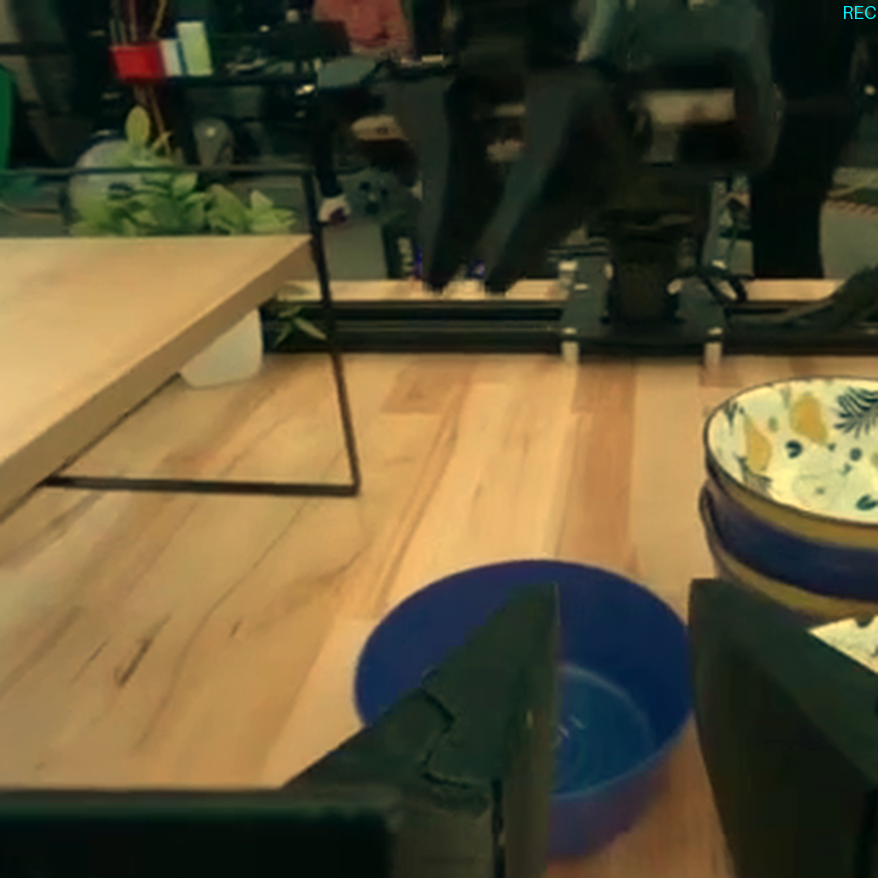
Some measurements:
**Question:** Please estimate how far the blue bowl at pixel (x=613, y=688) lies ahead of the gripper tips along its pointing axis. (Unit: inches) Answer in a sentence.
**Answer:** The fingertips would draw level with the blue bowl at pixel (x=613, y=688) after a forward move of 7.2 inches.

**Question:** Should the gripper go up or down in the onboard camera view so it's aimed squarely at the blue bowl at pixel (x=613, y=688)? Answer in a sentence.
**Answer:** Aiming the end effector at the blue bowl at pixel (x=613, y=688) requires, in the camera image, a move down.

